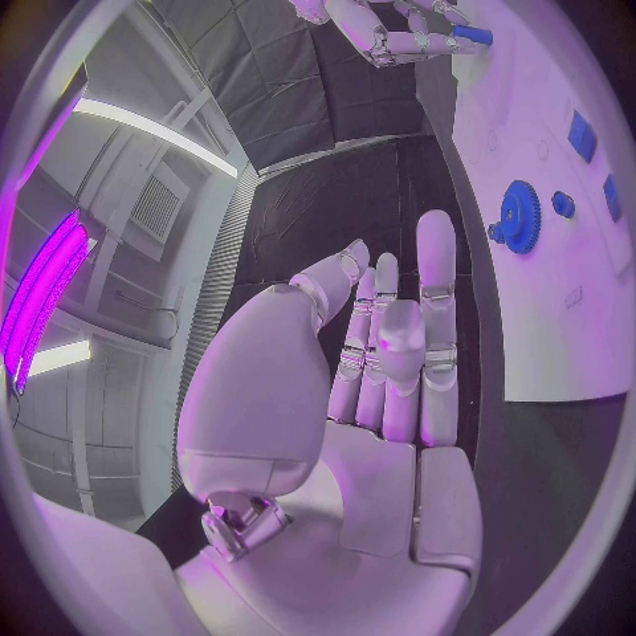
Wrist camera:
### Which is closer: the spot at pixel column 459, row 195, the spot at pixel column 285, row 270?
the spot at pixel column 459, row 195

### Which is closer: the spot at pixel column 261, row 142, the spot at pixel column 471, row 304?
the spot at pixel column 471, row 304

### Which is closer: the spot at pixel column 184, row 335, the spot at pixel column 412, row 168?
the spot at pixel column 412, row 168

### Depth to the spot at pixel column 228, row 134, please.
186.2cm

### I'd like to know the distance between the spot at pixel column 285, row 270 and the spot at pixel column 459, row 195.
80.2cm

